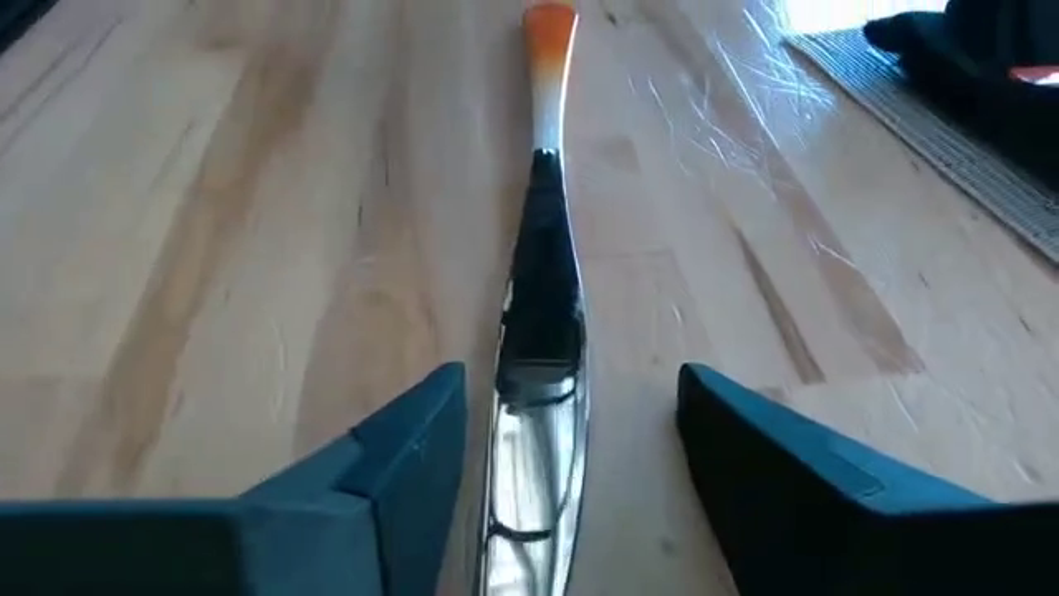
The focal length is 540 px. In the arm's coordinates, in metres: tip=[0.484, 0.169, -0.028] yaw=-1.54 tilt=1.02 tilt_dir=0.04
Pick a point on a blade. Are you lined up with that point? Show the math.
Blade: at (538, 315)
Where the gripper would land if lowered vertically: (581, 390)
Error right in the image ~ -0.008 m
Error up in the image ~ 0.017 m
Image right, in the arm's axes = (cos(yaw), sin(yaw)) = (cos(-1.54), sin(-1.54)) = (0.031, -1.000)
Image up, in the arm's axes = (-sin(yaw), cos(yaw)) = (1.000, 0.031)
Move = error right * image right + error up * image up = -0.008 * (0.031, -1.000) + 0.017 * (1.000, 0.031) = (0.017, 0.009) m
Goal = tip + move = (0.484, 0.169) + (0.017, 0.009) = (0.501, 0.178) m
Length of the move = sqrt(0.017**2 + 0.009**2) = 0.019 m
Lined up (within 0.02 m)? 0.019 < 0.02, so yes
